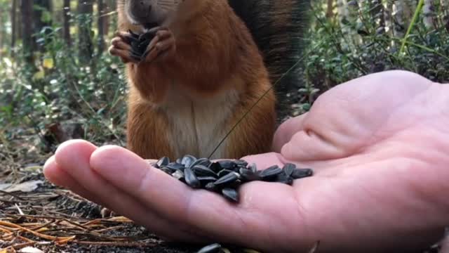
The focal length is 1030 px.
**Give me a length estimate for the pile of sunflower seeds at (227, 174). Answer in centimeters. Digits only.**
7.3

